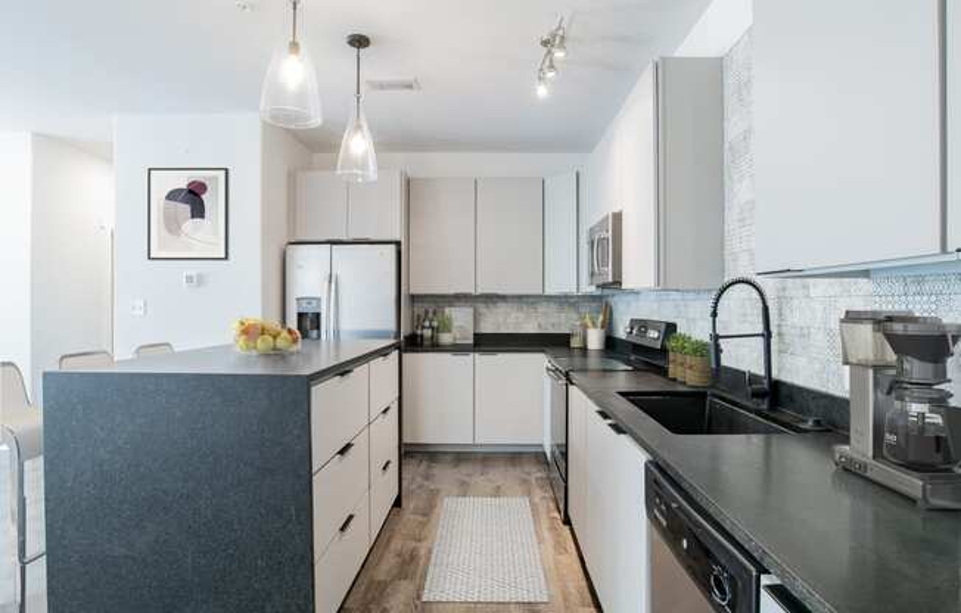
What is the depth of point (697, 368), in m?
2.174
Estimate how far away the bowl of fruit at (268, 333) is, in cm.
214.6
